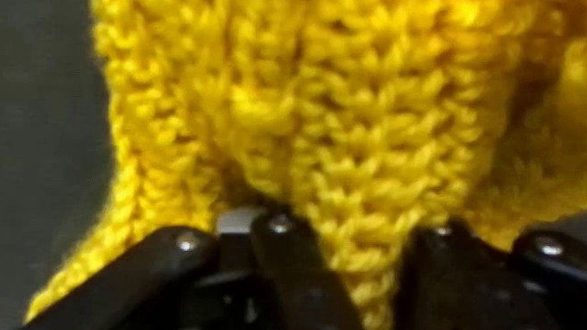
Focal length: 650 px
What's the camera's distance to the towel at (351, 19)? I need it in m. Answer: 0.109 m.
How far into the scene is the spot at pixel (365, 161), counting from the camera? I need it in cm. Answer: 11.9 cm.
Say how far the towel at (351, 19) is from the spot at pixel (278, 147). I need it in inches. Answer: 1.1 in.
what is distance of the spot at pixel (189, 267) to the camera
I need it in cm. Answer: 11.2 cm.
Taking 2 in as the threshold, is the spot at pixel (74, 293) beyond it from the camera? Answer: Yes.
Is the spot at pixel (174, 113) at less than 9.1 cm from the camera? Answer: No.
